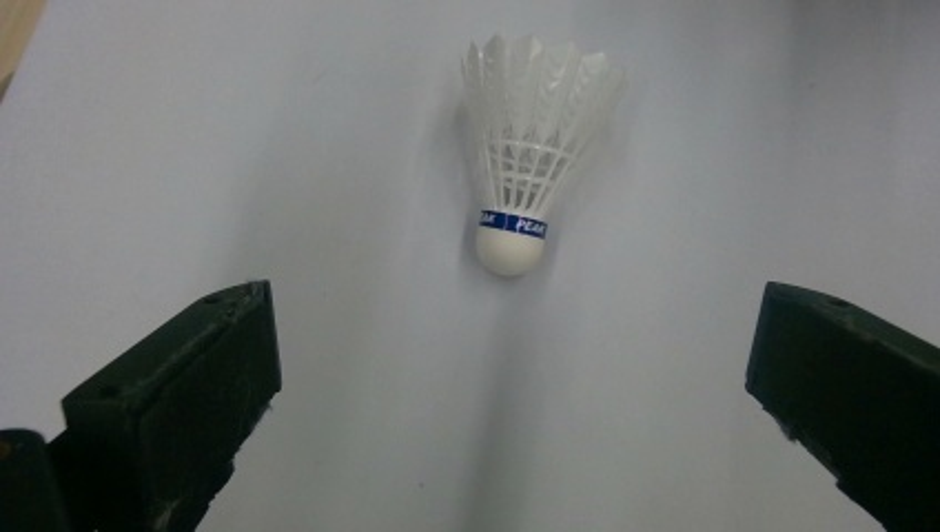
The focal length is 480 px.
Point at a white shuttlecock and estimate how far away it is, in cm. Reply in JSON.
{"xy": [544, 91], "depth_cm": 16.4}
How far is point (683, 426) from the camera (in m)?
0.181
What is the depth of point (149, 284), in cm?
21.8
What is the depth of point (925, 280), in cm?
18.5
